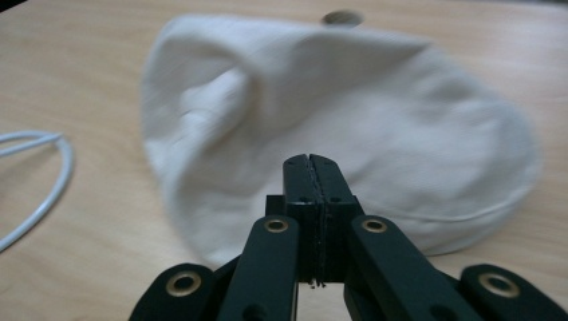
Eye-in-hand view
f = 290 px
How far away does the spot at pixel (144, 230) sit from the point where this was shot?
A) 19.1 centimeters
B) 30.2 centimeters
A
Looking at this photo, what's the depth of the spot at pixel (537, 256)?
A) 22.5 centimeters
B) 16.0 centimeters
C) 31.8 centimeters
B
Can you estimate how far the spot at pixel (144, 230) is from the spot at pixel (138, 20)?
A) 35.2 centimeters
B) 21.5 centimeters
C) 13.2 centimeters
A
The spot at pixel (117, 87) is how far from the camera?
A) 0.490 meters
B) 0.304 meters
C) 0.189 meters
B
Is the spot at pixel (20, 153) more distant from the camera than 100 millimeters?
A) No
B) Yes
B
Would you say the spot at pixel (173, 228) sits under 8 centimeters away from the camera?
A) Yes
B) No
B
